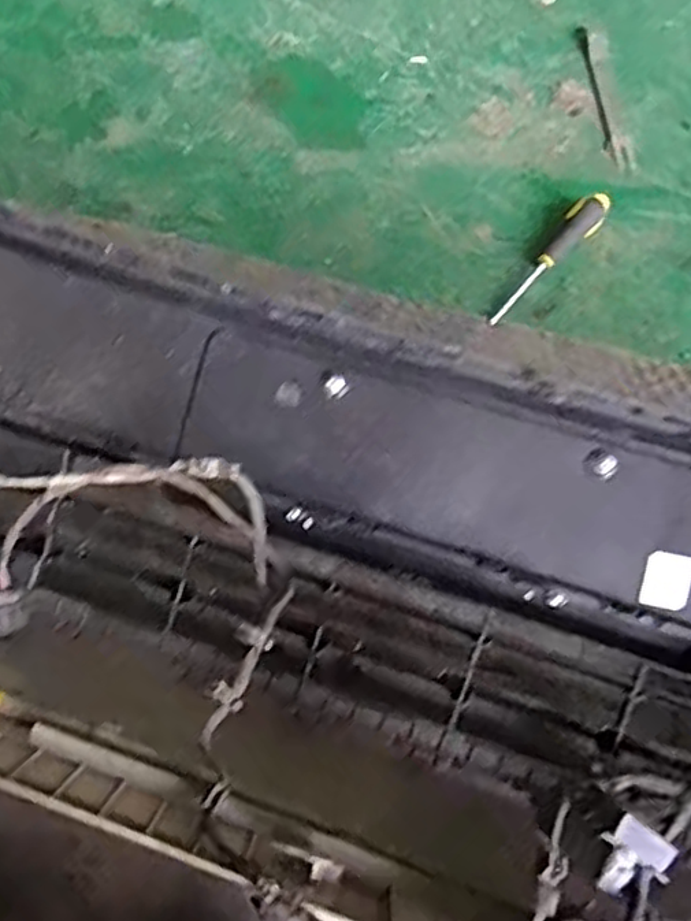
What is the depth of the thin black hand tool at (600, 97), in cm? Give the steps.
Edge pixels: (585, 26), (620, 168)
Actual size parallel to the image plane ≈ 18.5 cm
Size in the image = √((620 - 585)² + (168 - 26)²) = 146 px
Focal length ≈ 820 px
Distance = focal length × actual size / size in the image = 820 × 18.5 / 146 = 103.9 cm
